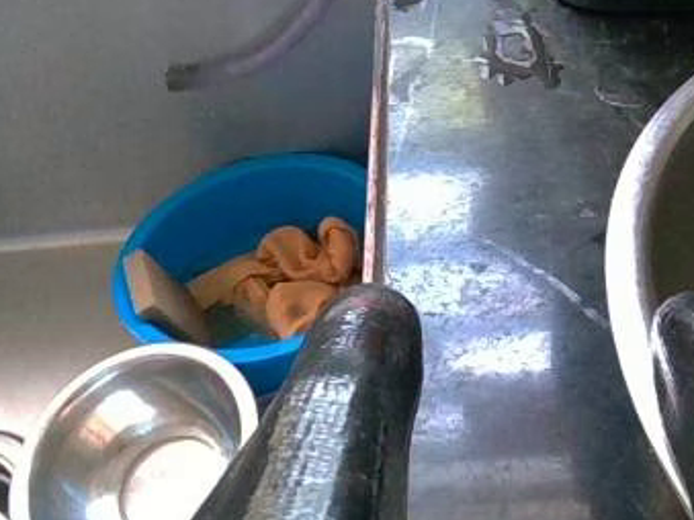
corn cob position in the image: no corn cob visible
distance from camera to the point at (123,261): 47.8 centimeters
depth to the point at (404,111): 22.3 centimeters
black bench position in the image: (488,181)
